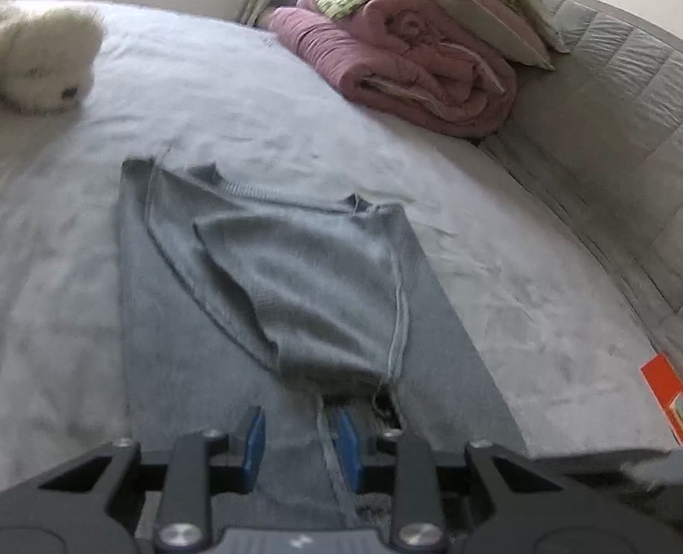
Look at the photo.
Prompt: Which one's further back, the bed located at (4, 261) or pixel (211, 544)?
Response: bed located at (4, 261)

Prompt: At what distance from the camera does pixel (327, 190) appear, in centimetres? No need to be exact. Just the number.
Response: 43

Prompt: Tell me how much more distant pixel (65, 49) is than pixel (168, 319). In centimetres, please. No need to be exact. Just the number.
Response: 10

